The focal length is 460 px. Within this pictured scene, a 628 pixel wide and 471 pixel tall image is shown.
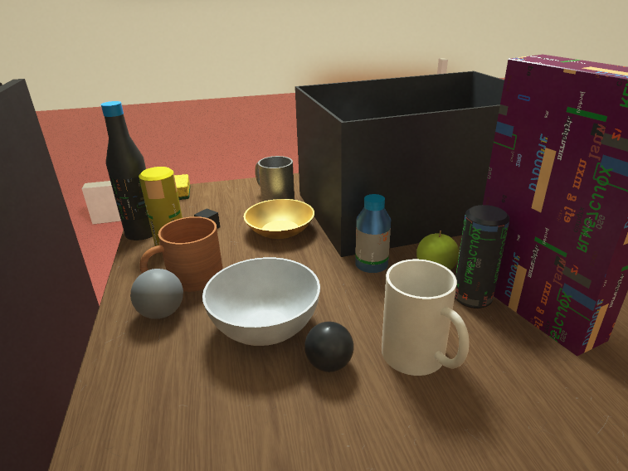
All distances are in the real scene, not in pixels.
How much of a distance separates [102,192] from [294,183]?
69.33 inches

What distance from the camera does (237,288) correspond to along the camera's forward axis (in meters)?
0.625

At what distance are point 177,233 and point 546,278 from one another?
51.5 centimetres

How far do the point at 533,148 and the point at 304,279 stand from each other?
320 millimetres

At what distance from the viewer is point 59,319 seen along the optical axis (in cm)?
88.3

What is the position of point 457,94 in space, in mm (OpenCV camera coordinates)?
(298, -292, 951)

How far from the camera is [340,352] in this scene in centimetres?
49.8

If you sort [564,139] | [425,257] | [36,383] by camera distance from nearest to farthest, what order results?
[564,139], [425,257], [36,383]

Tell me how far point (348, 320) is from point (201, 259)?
0.226m

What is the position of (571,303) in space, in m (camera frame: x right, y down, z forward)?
(0.297, 0.079, 0.527)

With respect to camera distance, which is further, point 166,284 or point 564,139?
point 166,284

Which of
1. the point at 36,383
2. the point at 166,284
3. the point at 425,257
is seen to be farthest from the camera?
the point at 36,383

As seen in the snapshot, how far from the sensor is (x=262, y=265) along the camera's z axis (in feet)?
2.079

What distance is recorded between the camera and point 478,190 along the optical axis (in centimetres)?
75.8

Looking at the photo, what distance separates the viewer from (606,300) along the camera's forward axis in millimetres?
507

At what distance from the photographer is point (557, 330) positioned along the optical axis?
21.82 inches

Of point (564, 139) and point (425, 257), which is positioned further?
point (425, 257)

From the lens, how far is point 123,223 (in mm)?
799

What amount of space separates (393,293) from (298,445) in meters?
0.180

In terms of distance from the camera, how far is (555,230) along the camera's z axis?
0.523 m

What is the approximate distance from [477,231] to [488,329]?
128 millimetres

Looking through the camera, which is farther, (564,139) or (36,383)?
(36,383)

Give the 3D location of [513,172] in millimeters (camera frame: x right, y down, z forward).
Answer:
(244, -77, 557)
